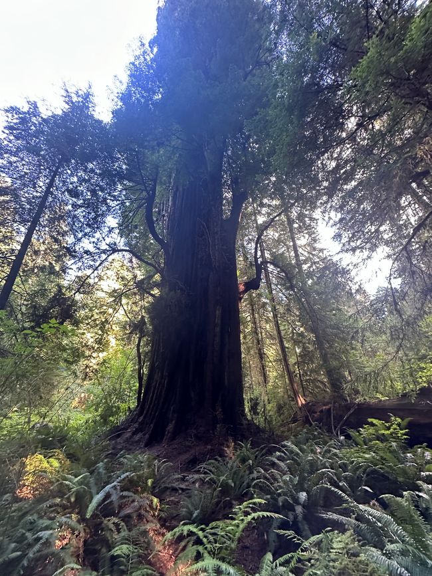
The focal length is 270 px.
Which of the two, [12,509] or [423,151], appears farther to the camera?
[423,151]

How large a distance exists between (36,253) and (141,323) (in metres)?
3.03

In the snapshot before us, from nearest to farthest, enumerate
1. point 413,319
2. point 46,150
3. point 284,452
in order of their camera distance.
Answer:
point 284,452
point 413,319
point 46,150

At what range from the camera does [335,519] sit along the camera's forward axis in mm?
2113

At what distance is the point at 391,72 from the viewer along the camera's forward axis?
2.51 m

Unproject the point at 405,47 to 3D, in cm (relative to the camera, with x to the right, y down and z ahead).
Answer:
(157, -199, 227)

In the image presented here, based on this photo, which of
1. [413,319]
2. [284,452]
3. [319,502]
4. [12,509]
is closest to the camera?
[12,509]

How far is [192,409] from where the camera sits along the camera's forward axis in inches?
171

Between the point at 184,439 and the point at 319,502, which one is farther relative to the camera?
the point at 184,439

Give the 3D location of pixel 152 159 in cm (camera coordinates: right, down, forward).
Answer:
(-119, -242, 514)

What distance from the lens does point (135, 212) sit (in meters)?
6.28

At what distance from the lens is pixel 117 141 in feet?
16.7

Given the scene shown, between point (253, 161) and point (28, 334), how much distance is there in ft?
15.1

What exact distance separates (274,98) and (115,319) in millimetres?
5535

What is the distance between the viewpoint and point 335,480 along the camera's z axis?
2709 mm

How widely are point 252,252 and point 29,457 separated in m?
7.32

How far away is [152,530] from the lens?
2.19 meters

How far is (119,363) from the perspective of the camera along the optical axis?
9227mm

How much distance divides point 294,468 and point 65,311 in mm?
4337

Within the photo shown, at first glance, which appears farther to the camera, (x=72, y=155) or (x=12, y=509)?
(x=72, y=155)

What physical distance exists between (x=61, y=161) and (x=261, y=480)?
6522mm

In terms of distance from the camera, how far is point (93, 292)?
5.89 m

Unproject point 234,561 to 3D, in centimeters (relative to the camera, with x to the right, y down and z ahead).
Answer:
(12, 181, 181)
